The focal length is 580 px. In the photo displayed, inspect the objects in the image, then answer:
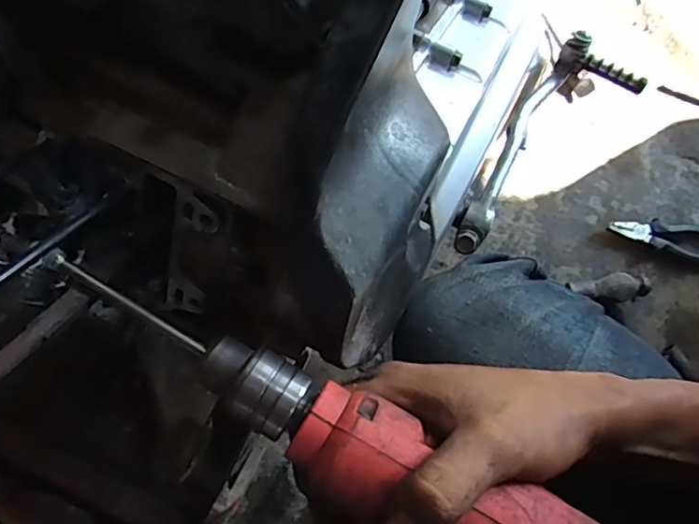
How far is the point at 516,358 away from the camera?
12.45 inches

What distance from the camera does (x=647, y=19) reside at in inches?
34.14

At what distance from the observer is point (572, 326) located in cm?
34.3

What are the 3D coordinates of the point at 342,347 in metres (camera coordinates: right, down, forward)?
(-0.004, 0.040, 0.272)

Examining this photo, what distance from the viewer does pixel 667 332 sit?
0.761m

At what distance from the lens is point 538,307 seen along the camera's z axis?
13.21 inches

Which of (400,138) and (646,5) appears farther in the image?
(646,5)

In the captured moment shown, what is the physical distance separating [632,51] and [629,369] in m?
0.666

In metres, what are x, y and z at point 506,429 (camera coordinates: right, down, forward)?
(0.063, 0.067, 0.230)

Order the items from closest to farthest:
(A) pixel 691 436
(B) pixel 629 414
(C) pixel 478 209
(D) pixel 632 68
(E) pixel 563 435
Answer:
(E) pixel 563 435
(B) pixel 629 414
(A) pixel 691 436
(C) pixel 478 209
(D) pixel 632 68

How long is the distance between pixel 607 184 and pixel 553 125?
0.123 meters

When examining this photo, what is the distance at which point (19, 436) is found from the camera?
418 mm

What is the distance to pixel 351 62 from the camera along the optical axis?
0.737ft

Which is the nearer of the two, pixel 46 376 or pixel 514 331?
pixel 514 331

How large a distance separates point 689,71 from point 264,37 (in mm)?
823

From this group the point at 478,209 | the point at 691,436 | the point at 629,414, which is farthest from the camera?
the point at 478,209

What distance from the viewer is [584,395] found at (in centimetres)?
27.0

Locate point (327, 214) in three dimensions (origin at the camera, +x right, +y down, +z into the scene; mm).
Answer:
(-9, -20, 240)

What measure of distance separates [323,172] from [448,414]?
0.117 metres

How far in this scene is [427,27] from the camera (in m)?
0.375

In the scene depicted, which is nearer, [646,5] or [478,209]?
[478,209]

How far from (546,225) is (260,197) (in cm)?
60.4

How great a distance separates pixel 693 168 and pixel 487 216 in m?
0.604
